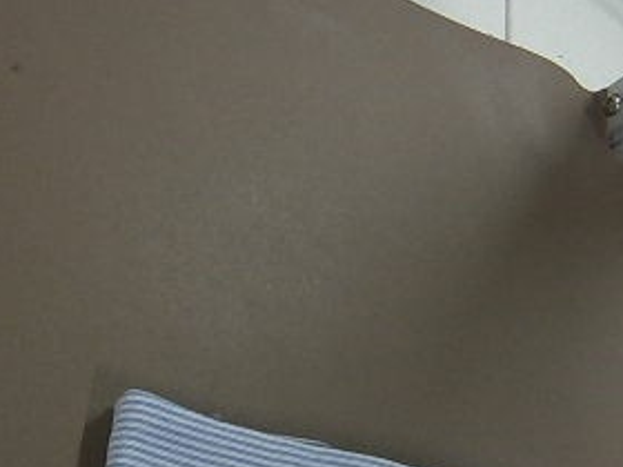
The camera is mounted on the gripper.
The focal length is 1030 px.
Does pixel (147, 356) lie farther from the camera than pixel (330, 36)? nope
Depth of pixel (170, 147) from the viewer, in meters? Its depth is about 0.345 m.
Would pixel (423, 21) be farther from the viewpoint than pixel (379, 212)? yep
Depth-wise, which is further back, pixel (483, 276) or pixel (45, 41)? Pixel (483, 276) is further.
